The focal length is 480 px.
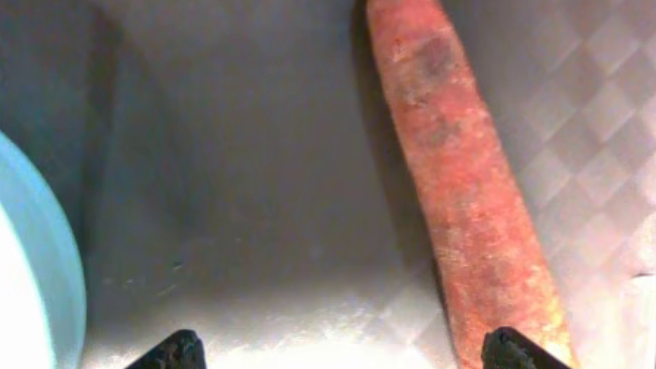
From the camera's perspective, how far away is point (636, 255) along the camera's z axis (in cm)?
13.0

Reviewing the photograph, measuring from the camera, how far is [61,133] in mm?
107

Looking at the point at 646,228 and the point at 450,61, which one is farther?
the point at 646,228

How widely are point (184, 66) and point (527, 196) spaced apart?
91 millimetres

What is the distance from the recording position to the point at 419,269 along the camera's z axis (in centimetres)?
12.2

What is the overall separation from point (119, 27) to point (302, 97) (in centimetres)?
4.3

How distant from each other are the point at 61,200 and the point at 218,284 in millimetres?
40

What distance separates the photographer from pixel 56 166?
0.354 feet

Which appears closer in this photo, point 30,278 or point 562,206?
point 30,278

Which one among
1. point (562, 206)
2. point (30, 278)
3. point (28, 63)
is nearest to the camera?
point (30, 278)

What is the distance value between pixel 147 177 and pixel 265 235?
30 millimetres

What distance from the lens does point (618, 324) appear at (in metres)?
0.131

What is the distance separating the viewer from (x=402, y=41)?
0.107m

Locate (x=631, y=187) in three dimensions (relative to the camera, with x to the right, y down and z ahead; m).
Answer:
(0.083, 0.001, 0.127)

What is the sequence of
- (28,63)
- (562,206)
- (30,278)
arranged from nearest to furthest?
(30,278) < (28,63) < (562,206)

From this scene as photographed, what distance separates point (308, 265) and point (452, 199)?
3.8 centimetres

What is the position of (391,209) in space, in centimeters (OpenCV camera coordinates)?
(1.6, 0.6, 11.9)

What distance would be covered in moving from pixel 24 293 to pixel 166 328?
49 millimetres

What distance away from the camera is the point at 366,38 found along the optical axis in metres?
0.114

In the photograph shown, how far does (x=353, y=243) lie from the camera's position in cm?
11.9

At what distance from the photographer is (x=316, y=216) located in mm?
117

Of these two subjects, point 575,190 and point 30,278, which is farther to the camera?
point 575,190

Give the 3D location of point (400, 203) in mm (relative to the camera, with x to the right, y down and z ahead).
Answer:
(18, 5, 119)
